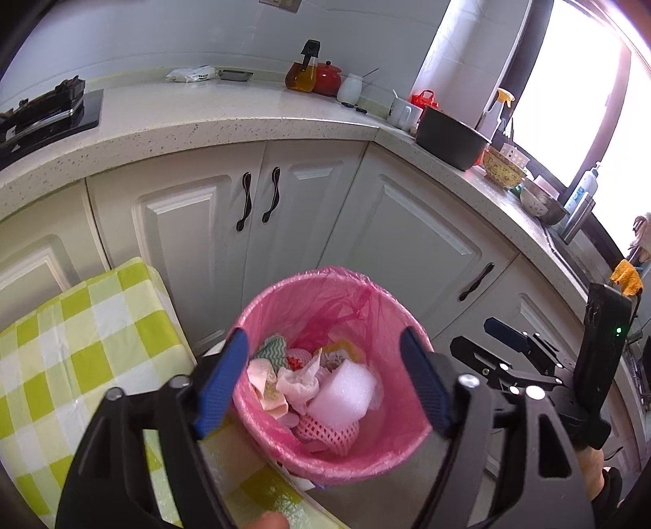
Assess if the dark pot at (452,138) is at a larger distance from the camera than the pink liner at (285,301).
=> yes
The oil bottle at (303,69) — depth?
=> Roughly 57.5 cm from the viewpoint.
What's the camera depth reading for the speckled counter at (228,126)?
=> Around 27.6 cm.
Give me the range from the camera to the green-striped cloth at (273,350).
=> Depth: 34.3 cm.
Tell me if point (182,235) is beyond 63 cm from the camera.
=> no
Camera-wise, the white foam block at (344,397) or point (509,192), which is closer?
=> Closer: the white foam block at (344,397)
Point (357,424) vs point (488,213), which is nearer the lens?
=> The closer one is point (357,424).
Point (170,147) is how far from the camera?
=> It's about 23.7 cm away.
